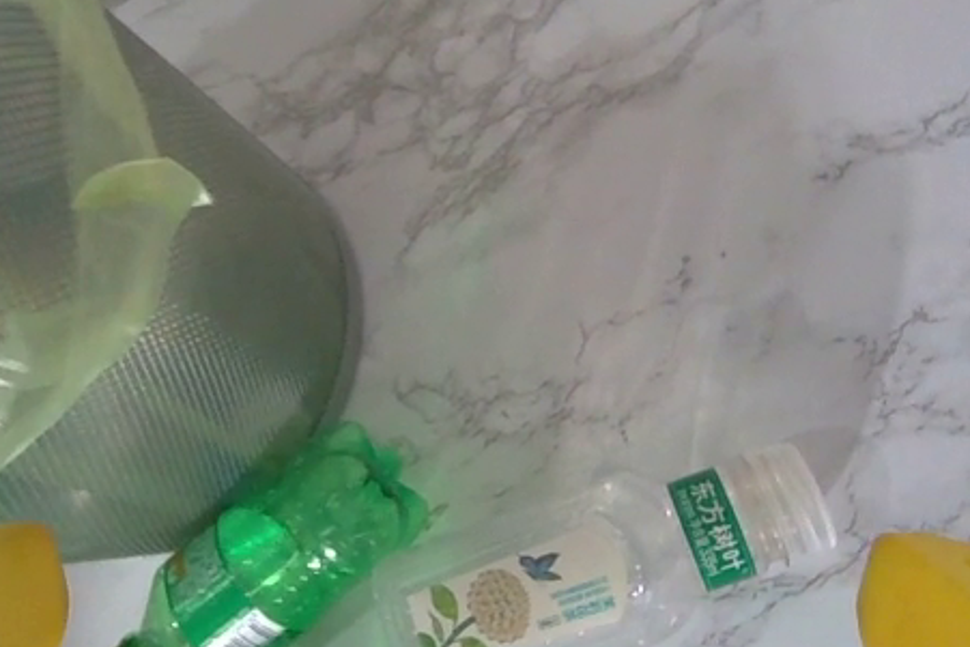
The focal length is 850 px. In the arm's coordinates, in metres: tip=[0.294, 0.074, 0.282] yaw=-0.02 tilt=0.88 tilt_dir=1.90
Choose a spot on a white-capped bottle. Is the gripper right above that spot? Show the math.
White-capped bottle: pixel (532, 594)
Spot straight below the gripper: (718, 580)
Offset right in the image ~ -0.060 m
Offset up in the image ~ -0.005 m
Image right, in the arm's axes = (cos(yaw), sin(yaw)) = (cos(-0.02), sin(-0.02)) = (1.000, -0.020)
Image up, in the arm's axes = (-sin(yaw), cos(yaw)) = (0.020, 1.000)
Move = offset right * image right + offset up * image up = -0.060 * (1.000, -0.020) + (-0.005) * (0.020, 1.000) = (-0.060, -0.004) m
New position = tip + move = (0.294, 0.074) + (-0.060, -0.004) = (0.234, 0.070) m
Distance to move = sqrt((-0.060)**2 + (-0.004)**2) = 0.060 m
Lined up (within 0.02 m)? 0.060 >= 0.02, so no
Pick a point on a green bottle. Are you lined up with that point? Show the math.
Green bottle: pixel (259, 574)
Spot straight below the gripper: (718, 580)
Offset right in the image ~ -0.172 m
Offset up in the image ~ 0.001 m
Image right, in the arm's axes = (cos(yaw), sin(yaw)) = (cos(-0.02), sin(-0.02)) = (1.000, -0.020)
Image up, in the arm's axes = (-sin(yaw), cos(yaw)) = (0.020, 1.000)
Move = offset right * image right + offset up * image up = -0.172 * (1.000, -0.020) + 0.001 * (0.020, 1.000) = (-0.172, 0.004) m
New position = tip + move = (0.294, 0.074) + (-0.172, 0.004) = (0.122, 0.078) m
Distance to move = sqrt((-0.172)**2 + 0.004**2) = 0.172 m
Lined up (within 0.02 m)? 0.172 >= 0.02, so no
